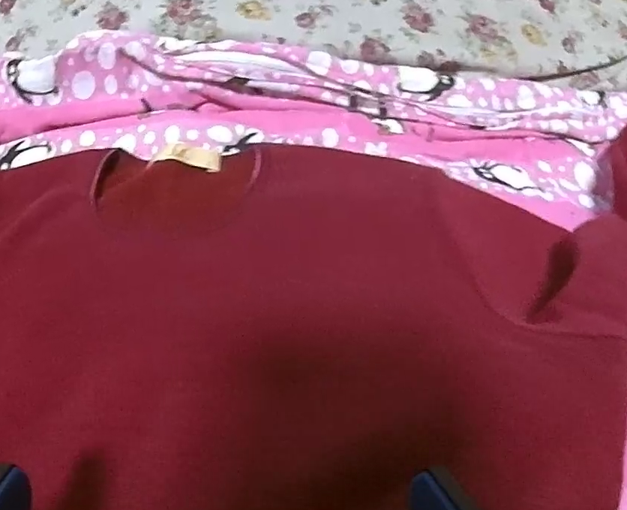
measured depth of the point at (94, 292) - 0.190 m
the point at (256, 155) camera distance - 0.296 m
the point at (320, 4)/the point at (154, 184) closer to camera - The point at (154, 184)
